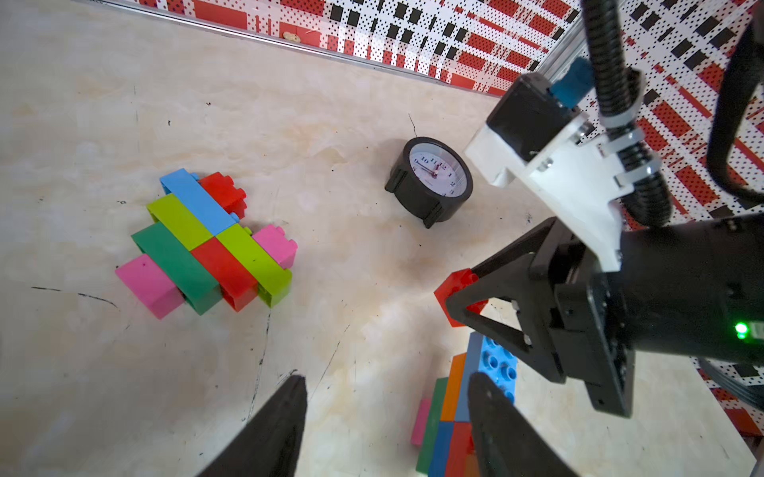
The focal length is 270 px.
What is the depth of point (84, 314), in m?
0.18
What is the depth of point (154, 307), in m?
0.18
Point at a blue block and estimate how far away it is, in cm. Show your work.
Location: (179, 183)
Endpoints: (168, 174), (228, 228)
Size in pixels = sqrt((228 - 168)**2 + (228 - 174)**2) = 81 px
Real size ~ 6.4 cm
Distance = focal length * real size / size in pixels = 270 * 6.4 / 81 = 21.3 cm
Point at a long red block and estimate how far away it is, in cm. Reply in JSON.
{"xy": [237, 282], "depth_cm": 19.9}
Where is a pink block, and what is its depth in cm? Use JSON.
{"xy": [141, 274], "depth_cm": 17.9}
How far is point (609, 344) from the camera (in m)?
0.12
